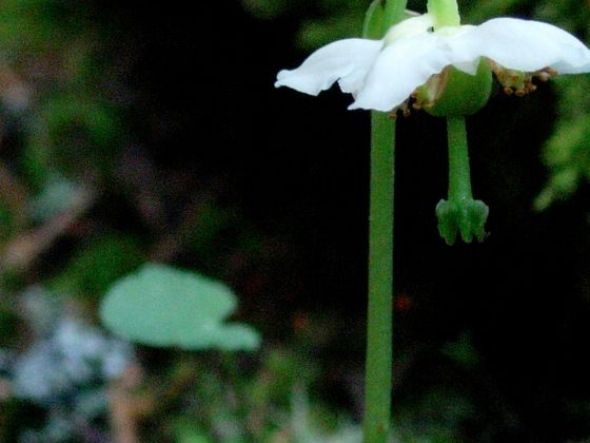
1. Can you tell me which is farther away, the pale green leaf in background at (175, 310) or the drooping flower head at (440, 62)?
The pale green leaf in background.
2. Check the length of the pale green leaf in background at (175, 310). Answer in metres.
About 0.015 meters.
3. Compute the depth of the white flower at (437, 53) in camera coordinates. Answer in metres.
About 0.086 meters.
